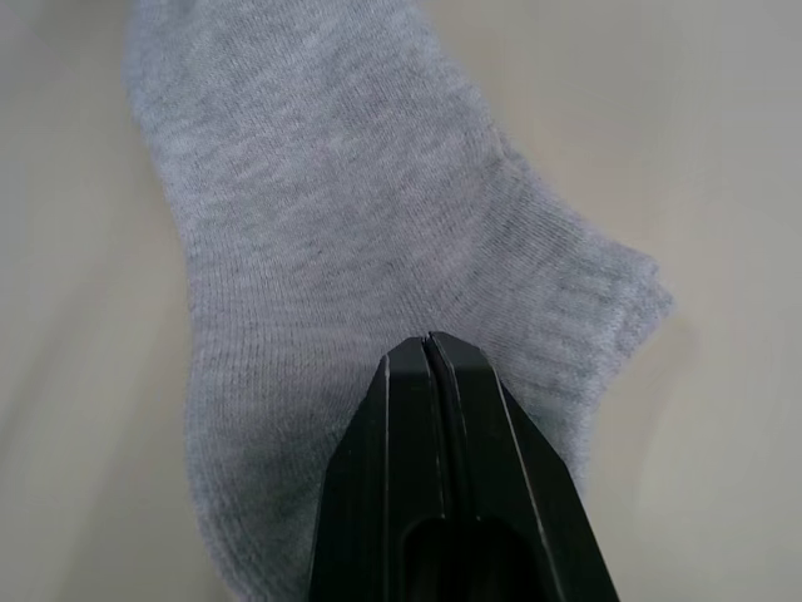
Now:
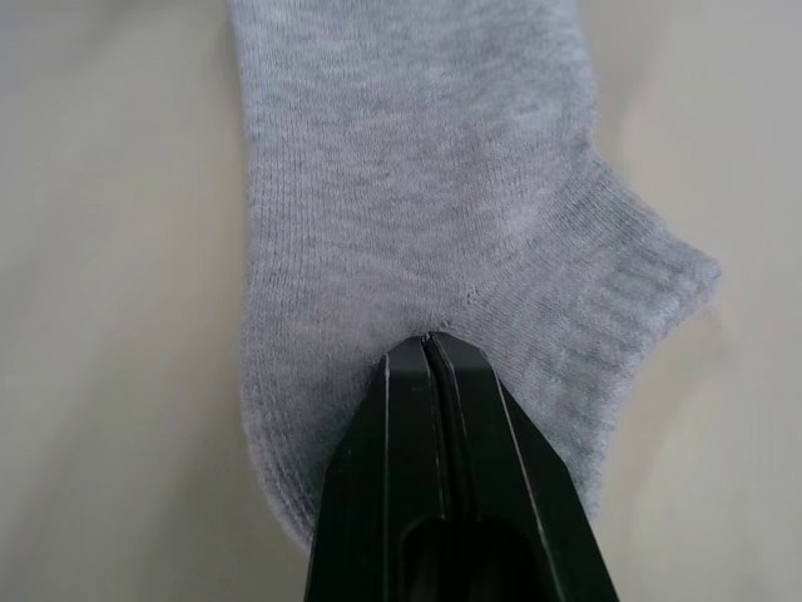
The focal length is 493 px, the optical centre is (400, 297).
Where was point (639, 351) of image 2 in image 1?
[597, 374]
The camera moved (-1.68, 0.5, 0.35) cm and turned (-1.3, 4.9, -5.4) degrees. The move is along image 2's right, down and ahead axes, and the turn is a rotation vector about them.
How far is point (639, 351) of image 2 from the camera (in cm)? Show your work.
Match in image 1: (597, 374)
Lens distortion: small
With the camera's turn undone = (597, 374) rotated by (1.3, -4.9, 5.4) degrees = (542, 376)
Shift in x = 542 - 639 = -97 px
Pixels from centre = 542 - 400 = 142 px
Depth = (focal length · move right - pixels from centre · move ahead) / shift = (493 · (-1.68) - 142 · 0.35) / (-97) = (-828.24 - 49.7) / (-97) = -877.94 / (-97) = 9.1 cm
